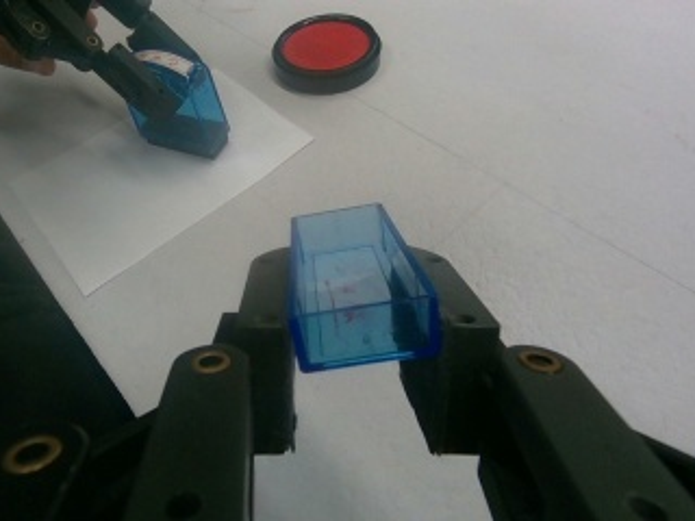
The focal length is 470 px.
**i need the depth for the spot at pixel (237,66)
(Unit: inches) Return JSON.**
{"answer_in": 12.2}

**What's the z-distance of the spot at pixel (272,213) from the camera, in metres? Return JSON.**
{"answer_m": 0.238}

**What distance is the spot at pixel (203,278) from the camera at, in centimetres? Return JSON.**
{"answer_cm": 21.7}

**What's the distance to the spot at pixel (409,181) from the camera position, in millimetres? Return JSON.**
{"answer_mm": 249}

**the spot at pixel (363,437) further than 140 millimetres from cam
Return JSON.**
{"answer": true}

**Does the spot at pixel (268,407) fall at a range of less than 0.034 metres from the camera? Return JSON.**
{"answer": false}

